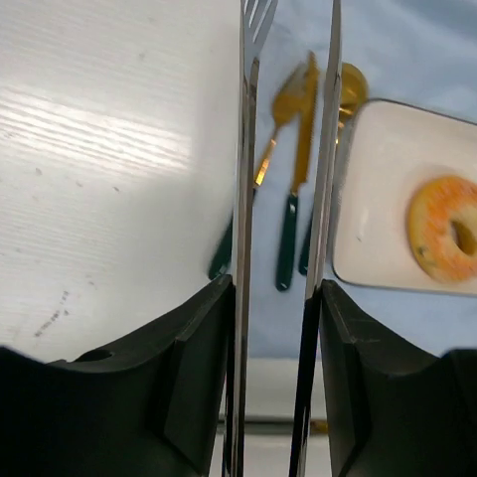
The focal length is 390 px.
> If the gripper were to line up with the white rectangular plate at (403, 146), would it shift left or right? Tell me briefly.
From what I can see, right.
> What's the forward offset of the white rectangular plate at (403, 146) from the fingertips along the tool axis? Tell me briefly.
Close to 19.0cm.
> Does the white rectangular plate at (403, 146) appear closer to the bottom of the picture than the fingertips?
No.
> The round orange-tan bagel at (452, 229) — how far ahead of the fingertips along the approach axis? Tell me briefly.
Looks like 14.2cm.
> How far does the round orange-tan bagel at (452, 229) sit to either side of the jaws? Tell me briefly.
Best guess: 14.5cm to the right.
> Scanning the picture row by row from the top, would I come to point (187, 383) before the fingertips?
No.
